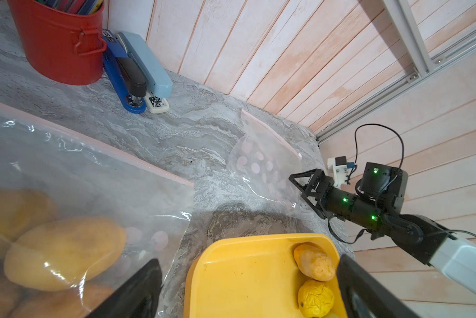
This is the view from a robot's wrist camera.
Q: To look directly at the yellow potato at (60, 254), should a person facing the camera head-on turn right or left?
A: right
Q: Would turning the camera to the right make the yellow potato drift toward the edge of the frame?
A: yes
